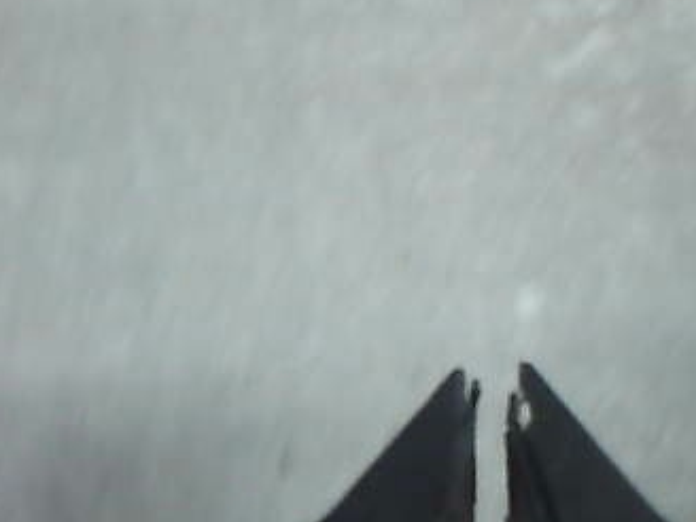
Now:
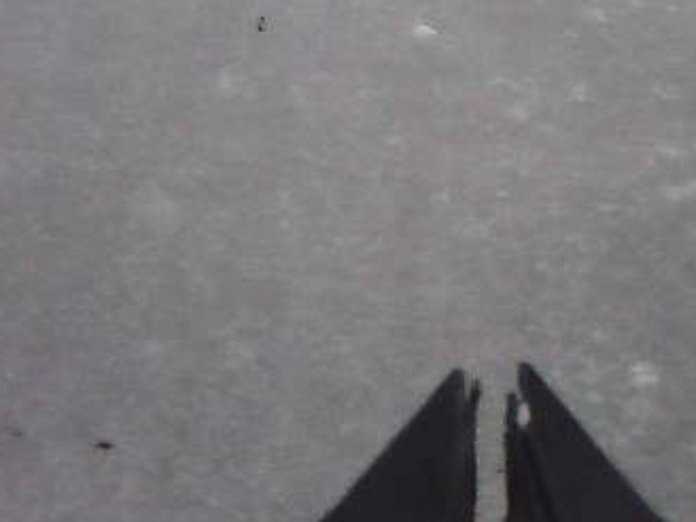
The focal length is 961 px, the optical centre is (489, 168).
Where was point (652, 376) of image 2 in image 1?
[536, 304]
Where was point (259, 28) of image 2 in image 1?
out of view
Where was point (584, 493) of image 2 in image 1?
on the gripper
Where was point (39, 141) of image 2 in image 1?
out of view
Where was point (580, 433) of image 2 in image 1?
on the gripper
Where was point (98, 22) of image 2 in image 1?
out of view
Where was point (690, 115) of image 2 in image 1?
out of view
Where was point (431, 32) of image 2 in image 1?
out of view
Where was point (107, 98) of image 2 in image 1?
out of view
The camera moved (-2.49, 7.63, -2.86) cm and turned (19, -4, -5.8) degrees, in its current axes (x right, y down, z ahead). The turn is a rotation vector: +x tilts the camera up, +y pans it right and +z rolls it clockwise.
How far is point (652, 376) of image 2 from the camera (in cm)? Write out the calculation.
Same point in image 1: (536, 304)
Lens distortion: small
With the camera's turn undone = (536, 304) rotated by (-19, 4, 5.8) degrees = (580, 669)
Shift in y = 669 - 376 = 293 px
Pixels from centre = 669 - 168 = 501 px
Depth = (focal length * move down - pixels from centre * move ahead) / shift = (961 * 7.63 - 501 * (-2.86)) / 293 = (7332.43 - (-1432.86)) / 293 = 8765.29 / 293 = 29.9 cm
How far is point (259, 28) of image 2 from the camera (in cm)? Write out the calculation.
Same point in image 1: out of view, so can't triangulate
Depth ≈ 45.7 cm
